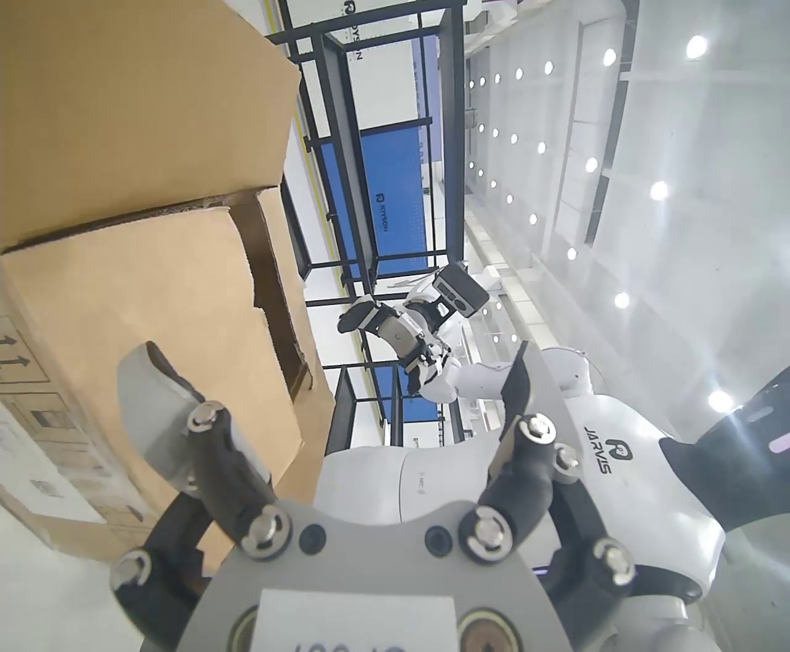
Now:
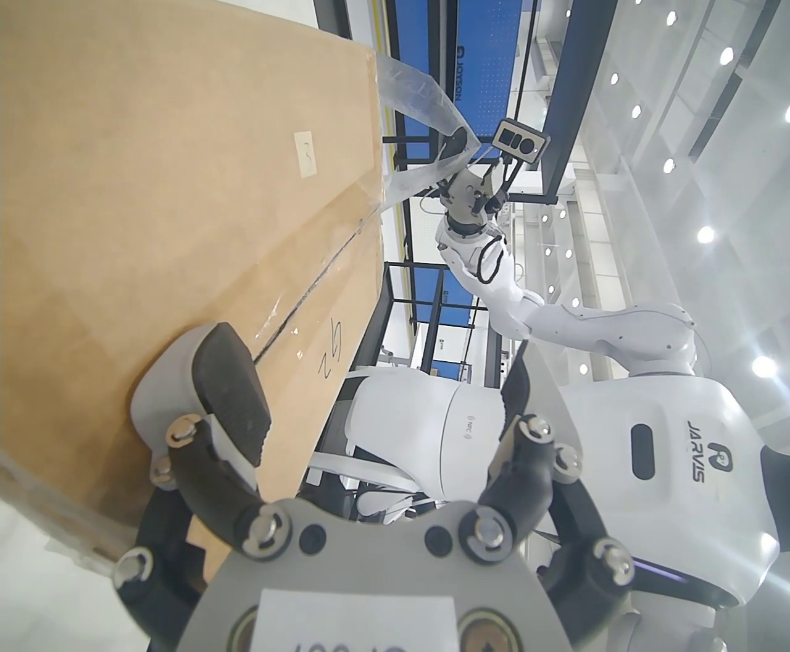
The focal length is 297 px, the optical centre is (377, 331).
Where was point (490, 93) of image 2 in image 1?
[412, 223]
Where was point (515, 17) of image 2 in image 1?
[417, 168]
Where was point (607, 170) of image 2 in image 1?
[524, 266]
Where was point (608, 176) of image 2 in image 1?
[526, 270]
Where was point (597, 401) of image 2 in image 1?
hidden
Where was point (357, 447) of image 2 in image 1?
hidden
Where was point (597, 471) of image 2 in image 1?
hidden
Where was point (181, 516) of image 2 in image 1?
on the gripper
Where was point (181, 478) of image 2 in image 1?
on the gripper
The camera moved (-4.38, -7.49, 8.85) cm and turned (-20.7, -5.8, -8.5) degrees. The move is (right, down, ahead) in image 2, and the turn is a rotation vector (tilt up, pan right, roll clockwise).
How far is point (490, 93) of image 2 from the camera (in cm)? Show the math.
Same point in image 1: (412, 223)
Lens distortion: too large to triangulate
Estimated depth: about 228.8 cm
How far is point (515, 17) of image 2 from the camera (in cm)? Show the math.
Same point in image 1: (417, 168)
Lens distortion: too large to triangulate
Estimated depth: about 186.5 cm
